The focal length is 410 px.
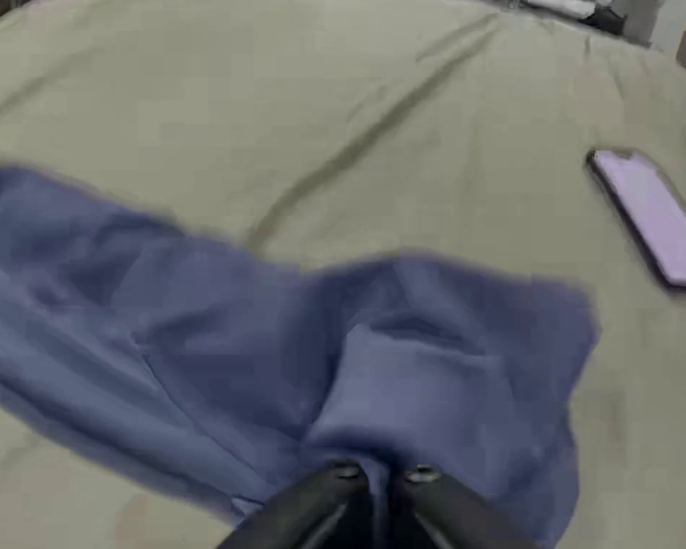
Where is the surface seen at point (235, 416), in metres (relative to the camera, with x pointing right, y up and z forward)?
(-0.040, -0.051, 0.142)

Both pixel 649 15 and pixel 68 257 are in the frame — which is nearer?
pixel 68 257

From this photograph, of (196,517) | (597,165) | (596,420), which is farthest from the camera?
(597,165)

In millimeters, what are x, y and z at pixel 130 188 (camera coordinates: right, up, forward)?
(-152, 59, 265)

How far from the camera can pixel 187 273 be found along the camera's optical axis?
18.3cm

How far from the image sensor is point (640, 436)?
15.7cm

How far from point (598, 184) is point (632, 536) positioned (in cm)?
27.3

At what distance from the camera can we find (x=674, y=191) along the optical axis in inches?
11.23

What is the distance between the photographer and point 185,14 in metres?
0.59

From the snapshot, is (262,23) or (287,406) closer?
(287,406)

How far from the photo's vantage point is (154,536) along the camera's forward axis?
128mm

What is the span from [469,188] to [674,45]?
306.2 centimetres

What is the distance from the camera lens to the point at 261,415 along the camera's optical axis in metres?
0.14

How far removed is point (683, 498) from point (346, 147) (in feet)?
1.03

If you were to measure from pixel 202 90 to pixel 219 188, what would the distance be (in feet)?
0.56

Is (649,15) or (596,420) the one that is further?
(649,15)

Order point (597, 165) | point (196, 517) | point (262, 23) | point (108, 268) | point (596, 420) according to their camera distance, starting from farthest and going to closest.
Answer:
point (262, 23)
point (597, 165)
point (108, 268)
point (596, 420)
point (196, 517)

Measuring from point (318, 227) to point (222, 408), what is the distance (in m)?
0.13

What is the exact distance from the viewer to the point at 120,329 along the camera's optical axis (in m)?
0.16

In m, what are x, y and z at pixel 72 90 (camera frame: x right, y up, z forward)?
(-0.320, 0.206, 0.384)

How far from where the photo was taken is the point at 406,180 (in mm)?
280

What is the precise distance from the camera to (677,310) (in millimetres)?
209

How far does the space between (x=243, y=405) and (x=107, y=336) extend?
0.07m
